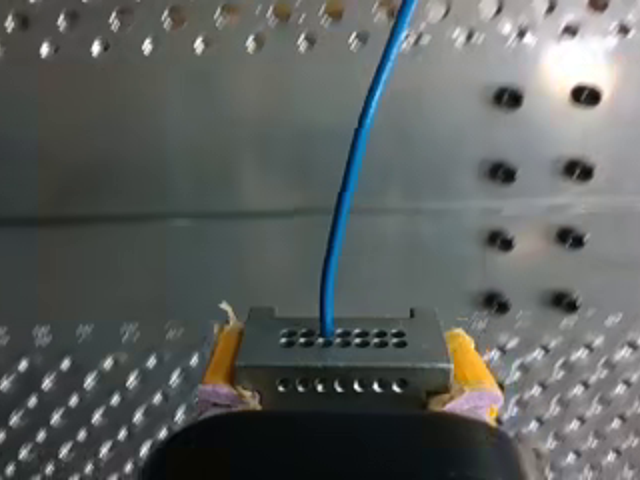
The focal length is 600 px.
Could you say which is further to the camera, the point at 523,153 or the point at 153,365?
the point at 153,365

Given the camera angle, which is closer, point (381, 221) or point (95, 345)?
point (381, 221)

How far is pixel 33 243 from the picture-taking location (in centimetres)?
26.4

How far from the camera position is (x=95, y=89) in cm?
24.2

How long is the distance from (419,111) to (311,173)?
5.0 cm

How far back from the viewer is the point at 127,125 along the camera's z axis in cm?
24.6

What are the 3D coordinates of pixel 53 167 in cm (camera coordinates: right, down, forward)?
(-11.0, -3.0, 25.3)

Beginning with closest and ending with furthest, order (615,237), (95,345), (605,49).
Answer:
(605,49) → (615,237) → (95,345)

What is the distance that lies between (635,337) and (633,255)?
4.1cm

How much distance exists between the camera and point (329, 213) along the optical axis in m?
0.256

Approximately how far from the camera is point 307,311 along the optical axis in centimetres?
27.0

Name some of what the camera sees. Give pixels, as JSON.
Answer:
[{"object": "grey connector", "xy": [341, 349]}, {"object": "blue cable", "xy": [351, 189]}]

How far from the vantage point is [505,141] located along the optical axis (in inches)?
9.61

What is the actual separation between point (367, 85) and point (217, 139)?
0.064 m

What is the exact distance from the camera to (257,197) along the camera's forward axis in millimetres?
254

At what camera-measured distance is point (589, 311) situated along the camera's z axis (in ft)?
0.877

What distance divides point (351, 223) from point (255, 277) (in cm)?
4.9

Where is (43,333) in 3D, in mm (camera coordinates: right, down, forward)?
(-126, 42, 278)
